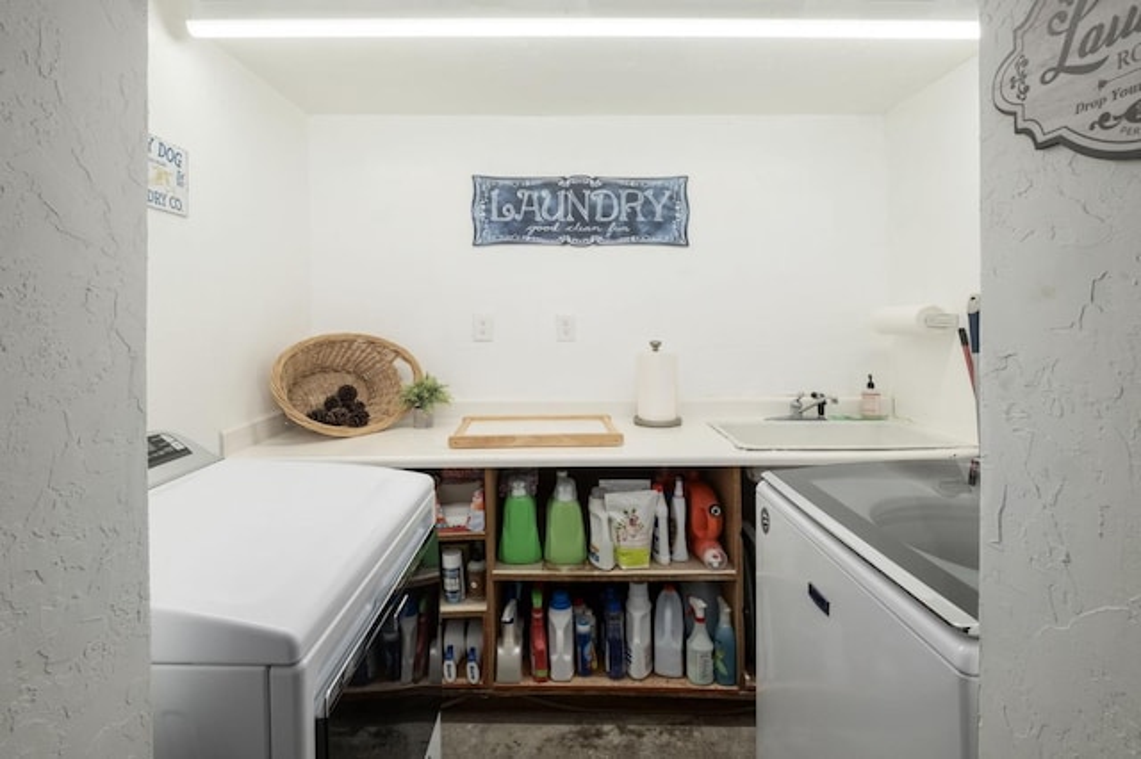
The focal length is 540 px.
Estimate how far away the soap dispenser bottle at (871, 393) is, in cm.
200.8
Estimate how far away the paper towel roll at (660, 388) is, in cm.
190.9
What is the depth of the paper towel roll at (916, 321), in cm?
173.8
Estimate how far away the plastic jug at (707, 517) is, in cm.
162.2
